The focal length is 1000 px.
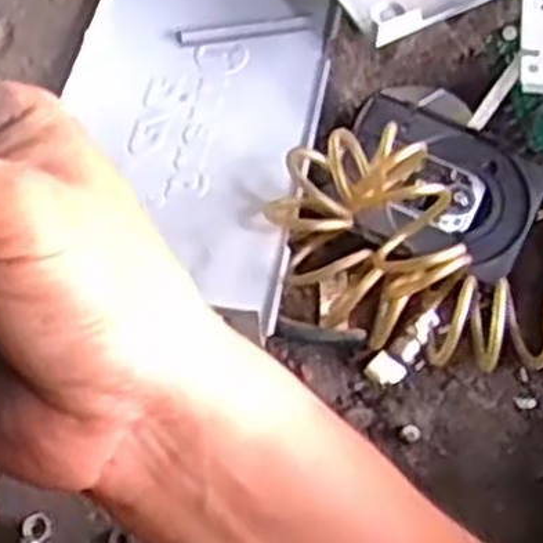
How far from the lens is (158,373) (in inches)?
10.67

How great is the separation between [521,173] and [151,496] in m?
0.63

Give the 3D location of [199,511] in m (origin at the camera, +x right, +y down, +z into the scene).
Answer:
(-0.020, 0.068, 0.297)

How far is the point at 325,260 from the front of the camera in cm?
87.7

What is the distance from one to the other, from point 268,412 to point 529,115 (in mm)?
648

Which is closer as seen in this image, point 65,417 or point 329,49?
point 65,417

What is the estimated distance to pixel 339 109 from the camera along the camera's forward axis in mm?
907

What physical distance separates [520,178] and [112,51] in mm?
400

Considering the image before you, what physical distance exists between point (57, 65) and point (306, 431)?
0.72m

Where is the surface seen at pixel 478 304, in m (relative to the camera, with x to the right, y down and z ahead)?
(0.172, 0.028, 0.828)

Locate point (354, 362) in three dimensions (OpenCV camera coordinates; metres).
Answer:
(0.068, 0.074, 0.828)

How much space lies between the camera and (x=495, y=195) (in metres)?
0.85

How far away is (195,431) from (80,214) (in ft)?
0.23

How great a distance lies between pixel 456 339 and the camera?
0.79 metres

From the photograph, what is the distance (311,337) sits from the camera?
82.7 cm

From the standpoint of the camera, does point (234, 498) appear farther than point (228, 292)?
No

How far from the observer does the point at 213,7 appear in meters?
0.97

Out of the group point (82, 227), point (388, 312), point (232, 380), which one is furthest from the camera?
point (388, 312)

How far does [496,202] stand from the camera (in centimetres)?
84.6

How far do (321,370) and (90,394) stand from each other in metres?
0.57

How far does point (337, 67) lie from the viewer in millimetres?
949

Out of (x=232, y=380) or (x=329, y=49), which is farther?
(x=329, y=49)

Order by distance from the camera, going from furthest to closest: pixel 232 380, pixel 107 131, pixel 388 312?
1. pixel 107 131
2. pixel 388 312
3. pixel 232 380
